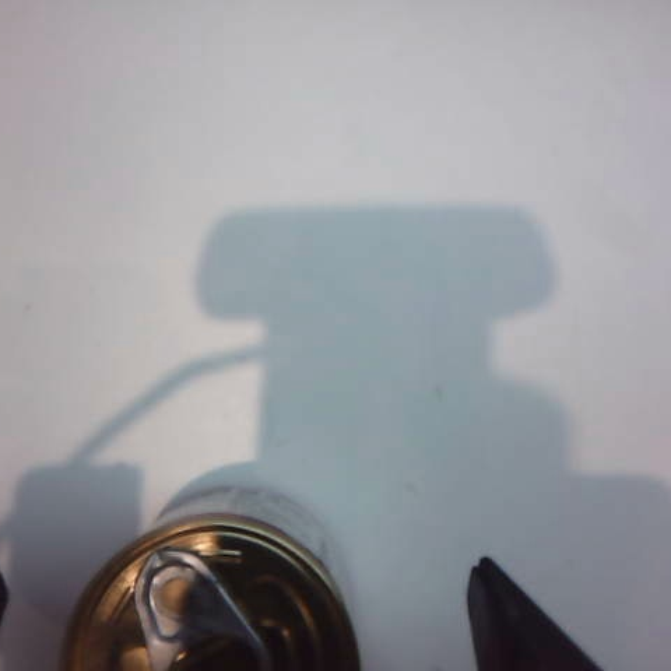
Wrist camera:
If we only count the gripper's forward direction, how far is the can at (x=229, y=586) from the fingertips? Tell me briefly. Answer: Along the tool axis, the can at (x=229, y=586) sits beyond the tool tip by 1.2 cm.
